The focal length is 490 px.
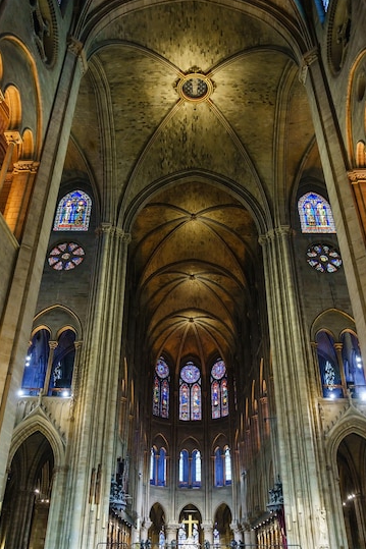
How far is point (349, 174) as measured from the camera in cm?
1272

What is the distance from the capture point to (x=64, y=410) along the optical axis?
20.1m

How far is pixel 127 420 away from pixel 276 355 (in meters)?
11.4

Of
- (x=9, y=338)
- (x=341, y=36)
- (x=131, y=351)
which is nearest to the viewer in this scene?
(x=9, y=338)

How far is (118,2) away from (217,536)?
121ft

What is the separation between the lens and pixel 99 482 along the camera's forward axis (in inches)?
731

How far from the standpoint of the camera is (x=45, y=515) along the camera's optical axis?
29741mm

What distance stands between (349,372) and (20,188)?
1979cm

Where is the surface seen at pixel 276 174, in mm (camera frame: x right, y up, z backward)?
(4772, 5082, -24641)

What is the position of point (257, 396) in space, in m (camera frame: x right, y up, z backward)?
(4.51, -7.40, -29.55)

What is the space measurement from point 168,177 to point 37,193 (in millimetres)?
14567

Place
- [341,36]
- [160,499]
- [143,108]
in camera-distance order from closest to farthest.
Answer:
[341,36] < [143,108] < [160,499]

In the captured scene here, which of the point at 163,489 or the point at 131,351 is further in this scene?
the point at 163,489

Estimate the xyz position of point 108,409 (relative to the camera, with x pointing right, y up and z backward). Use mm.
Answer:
(-3037, -5538, -20096)

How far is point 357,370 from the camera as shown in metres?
24.1

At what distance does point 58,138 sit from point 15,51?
2410 millimetres

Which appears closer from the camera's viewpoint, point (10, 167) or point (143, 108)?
point (10, 167)

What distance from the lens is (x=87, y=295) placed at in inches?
893

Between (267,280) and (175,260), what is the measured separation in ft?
40.0

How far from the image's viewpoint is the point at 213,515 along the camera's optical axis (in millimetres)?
38731

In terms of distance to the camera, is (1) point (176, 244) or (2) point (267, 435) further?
(1) point (176, 244)

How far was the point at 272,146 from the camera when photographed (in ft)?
80.3

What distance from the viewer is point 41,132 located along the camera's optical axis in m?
13.3
